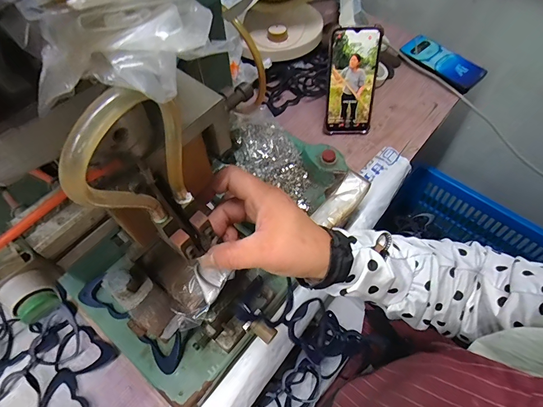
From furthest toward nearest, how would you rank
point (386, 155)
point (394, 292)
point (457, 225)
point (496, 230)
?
1. point (457, 225)
2. point (496, 230)
3. point (386, 155)
4. point (394, 292)

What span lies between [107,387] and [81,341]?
6.7cm

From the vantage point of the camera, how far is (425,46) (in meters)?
0.690

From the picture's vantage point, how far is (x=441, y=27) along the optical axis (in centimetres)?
96.9

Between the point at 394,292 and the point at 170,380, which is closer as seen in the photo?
the point at 394,292

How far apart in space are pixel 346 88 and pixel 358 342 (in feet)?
1.350

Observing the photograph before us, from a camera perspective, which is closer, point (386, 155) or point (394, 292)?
point (394, 292)

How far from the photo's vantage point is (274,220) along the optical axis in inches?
9.91

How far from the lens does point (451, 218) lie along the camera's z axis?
3.440ft

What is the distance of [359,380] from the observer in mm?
345

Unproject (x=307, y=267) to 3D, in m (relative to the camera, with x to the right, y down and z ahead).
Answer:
(0.027, 0.048, 0.256)

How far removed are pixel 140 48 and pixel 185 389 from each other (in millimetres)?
366

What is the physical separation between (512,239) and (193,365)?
90.8 centimetres

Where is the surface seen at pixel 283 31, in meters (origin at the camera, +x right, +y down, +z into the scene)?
(0.023, -0.319, 0.629)

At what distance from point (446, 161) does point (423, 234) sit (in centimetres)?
34.7

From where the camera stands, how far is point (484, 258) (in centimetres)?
32.4

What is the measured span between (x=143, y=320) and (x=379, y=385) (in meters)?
0.227

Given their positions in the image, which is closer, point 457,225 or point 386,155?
point 386,155

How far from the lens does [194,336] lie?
39.7 centimetres

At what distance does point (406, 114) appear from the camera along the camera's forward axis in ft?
2.031

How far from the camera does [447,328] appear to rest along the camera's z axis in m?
0.347

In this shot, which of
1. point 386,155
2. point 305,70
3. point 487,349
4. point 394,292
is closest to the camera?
point 487,349

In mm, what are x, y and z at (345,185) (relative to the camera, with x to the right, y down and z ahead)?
(102, -24, 463)
